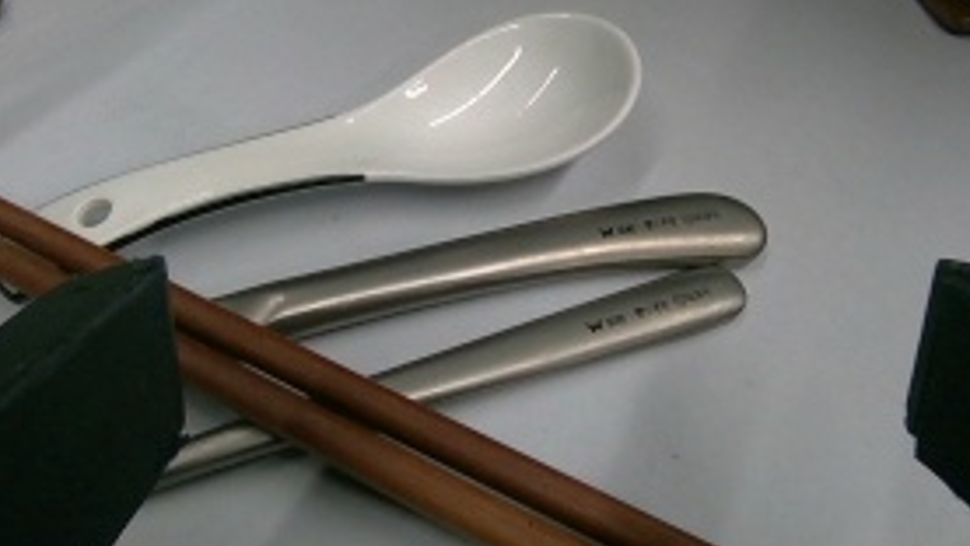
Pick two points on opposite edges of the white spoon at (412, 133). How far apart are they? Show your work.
True size: about 11.6 cm
Endpoints: (94, 240), (635, 60)
Size in pixels = sqrt((635 - 94)^2 + (240 - 60)^2) = 570 px
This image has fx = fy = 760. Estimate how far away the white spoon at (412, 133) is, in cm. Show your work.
Distance from the camera = focal length * true size / size in pixels = 760 * 11.6 / 570 = 15.5 cm
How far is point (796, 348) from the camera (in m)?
0.154
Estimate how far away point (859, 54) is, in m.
0.222
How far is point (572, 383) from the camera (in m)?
0.142
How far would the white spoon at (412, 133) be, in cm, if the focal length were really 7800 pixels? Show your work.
Distance from the camera = focal length * true size / size in pixels = 7800 * 11.6 / 570 = 158.7 cm
